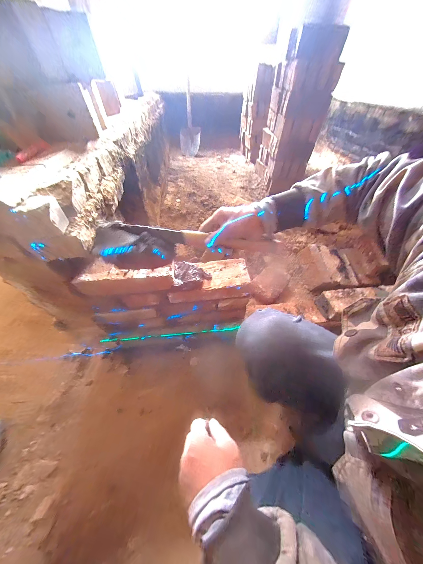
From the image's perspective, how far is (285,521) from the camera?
207mm

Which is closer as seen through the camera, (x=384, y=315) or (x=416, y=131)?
(x=384, y=315)

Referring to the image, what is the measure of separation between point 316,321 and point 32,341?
3.925 feet

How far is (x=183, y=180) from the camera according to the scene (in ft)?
5.25

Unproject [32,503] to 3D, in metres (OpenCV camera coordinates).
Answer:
(-0.464, 0.574, 0.461)

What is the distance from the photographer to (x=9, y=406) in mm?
610

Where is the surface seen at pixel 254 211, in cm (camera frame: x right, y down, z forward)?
(8.1, -13.1, 33.1)

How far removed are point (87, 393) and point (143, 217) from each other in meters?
0.79

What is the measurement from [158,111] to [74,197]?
234.2 cm

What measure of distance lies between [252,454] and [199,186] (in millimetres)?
1688

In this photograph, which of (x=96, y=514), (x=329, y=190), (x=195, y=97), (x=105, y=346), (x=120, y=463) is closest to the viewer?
(x=329, y=190)

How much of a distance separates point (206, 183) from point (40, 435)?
5.866 ft

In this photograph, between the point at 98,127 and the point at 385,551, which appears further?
the point at 98,127

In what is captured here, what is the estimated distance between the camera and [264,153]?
5.459 feet

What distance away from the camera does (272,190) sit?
203.1cm

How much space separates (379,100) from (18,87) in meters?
2.51

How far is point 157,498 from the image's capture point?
1.497 ft

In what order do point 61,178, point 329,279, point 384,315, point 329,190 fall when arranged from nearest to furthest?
point 384,315, point 329,190, point 61,178, point 329,279

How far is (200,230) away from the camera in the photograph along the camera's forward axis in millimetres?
393

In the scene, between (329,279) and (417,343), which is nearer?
(417,343)

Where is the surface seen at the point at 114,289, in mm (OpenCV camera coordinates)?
(-247, 19, 450)

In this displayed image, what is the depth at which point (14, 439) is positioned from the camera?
0.55 meters

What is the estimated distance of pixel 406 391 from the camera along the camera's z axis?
0.552ft
